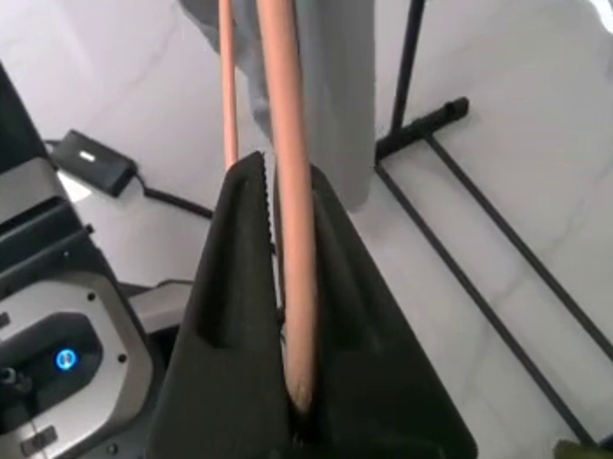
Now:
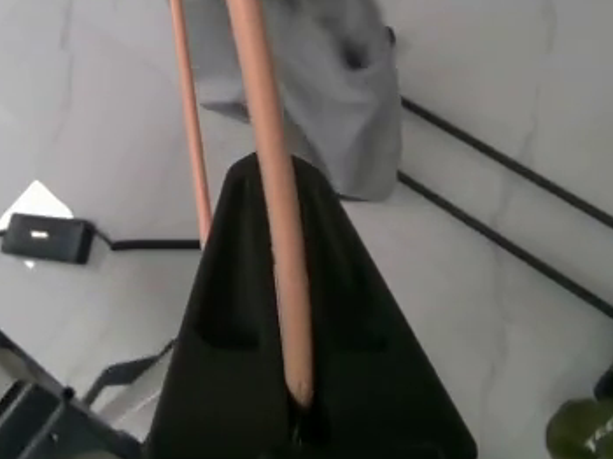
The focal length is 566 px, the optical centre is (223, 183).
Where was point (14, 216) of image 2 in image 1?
[71, 132]
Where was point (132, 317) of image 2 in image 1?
[136, 259]
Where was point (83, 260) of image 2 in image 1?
[116, 193]
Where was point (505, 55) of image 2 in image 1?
[562, 161]
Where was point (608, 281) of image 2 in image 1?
[580, 395]
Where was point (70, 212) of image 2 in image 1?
[120, 150]
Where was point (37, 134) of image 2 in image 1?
[119, 74]
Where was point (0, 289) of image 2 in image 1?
hidden
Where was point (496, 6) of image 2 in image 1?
[571, 115]
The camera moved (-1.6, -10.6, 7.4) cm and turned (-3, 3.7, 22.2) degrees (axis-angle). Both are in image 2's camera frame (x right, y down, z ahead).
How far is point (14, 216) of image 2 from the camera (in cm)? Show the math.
Match in image 1: (71, 132)
Lens distortion: small
Corrected for the turn = (71, 132) rotated by (3, -3.7, -22.2) degrees = (17, 171)
Parallax in y = 171 - 216 = -45 px
Pixels from centre = 171 - 183 = -12 px
Depth = (focal length * move down - pixels from centre * move ahead) / parallax = (566 * (-10.6) - (-12) * 7.4) / (-45) = (-5999.6 - (-88.8)) / (-45) = -5910.8 / (-45) = 131.4 cm
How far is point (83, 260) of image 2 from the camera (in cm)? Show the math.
Match in image 1: (116, 193)
Lens distortion: small
Corrected for the turn = (116, 193) rotated by (3, -3.7, -22.2) degrees = (85, 211)
Parallax in y = 211 - 260 = -49 px
Pixels from centre = 211 - 183 = 28 px
Depth = (focal length * move down - pixels from centre * move ahead) / parallax = (566 * (-10.6) - 28 * 7.4) / (-49) = (-5999.6 - 207.2) / (-49) = -6206.8 / (-49) = 126.7 cm
